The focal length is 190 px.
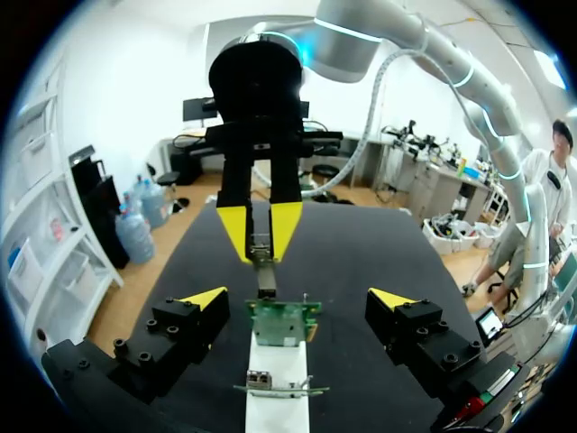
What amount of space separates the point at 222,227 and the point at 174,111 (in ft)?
9.046

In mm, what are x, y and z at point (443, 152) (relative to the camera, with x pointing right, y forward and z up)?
(2267, 2163, 1069)

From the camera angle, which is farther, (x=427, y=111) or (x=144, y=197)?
(x=427, y=111)

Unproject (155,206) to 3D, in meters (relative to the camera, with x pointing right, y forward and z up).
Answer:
(-1.358, 1.465, 0.143)

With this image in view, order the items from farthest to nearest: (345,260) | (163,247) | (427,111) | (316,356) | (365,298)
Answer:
(427,111) → (163,247) → (345,260) → (365,298) → (316,356)

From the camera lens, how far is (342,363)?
8.61 inches

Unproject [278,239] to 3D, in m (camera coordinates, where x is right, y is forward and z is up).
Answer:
(-0.015, 0.154, -0.015)

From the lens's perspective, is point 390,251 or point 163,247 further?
point 163,247

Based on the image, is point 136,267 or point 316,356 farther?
point 136,267

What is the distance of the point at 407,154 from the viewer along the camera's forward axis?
2006 millimetres

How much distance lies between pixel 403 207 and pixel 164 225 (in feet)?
8.681

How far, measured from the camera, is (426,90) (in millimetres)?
1862

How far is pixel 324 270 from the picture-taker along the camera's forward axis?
375mm

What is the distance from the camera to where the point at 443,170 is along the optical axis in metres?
1.373

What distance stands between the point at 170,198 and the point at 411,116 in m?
3.410

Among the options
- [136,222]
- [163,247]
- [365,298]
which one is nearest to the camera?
[365,298]

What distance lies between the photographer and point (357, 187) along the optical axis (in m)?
2.595

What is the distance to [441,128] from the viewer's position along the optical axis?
2.127 m

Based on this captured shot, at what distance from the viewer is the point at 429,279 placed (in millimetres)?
352

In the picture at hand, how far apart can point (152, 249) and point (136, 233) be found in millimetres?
239

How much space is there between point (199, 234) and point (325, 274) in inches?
12.47

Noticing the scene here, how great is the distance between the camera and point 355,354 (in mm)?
230

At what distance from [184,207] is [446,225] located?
2.765 metres
